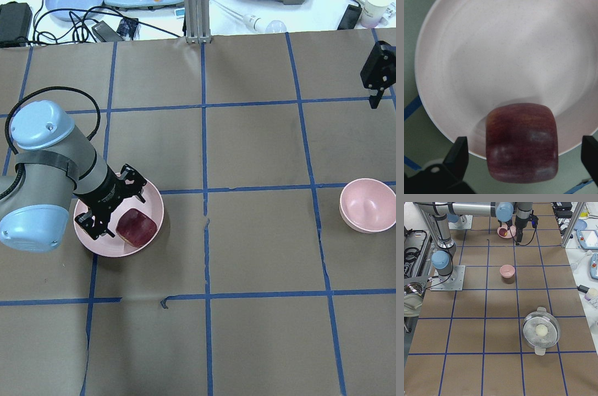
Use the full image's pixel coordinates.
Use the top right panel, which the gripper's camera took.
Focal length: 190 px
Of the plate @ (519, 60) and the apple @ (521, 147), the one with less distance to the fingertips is the apple.
